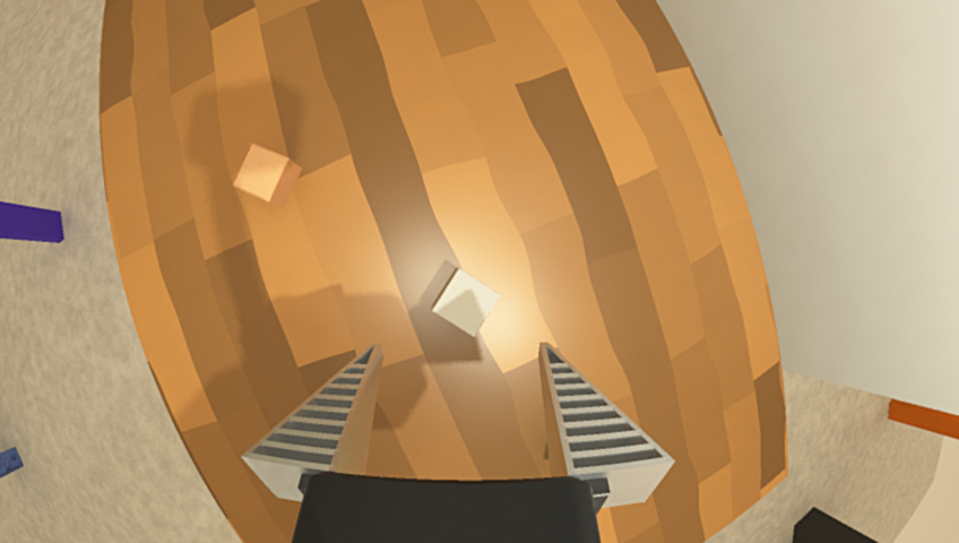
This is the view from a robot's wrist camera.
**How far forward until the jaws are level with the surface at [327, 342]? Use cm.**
7.8 cm.

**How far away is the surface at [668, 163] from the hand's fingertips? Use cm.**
25.7 cm.

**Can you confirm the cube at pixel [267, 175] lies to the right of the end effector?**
No.

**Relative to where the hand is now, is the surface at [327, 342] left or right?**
Left.

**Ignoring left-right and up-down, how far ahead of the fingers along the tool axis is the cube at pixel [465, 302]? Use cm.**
8.0 cm.

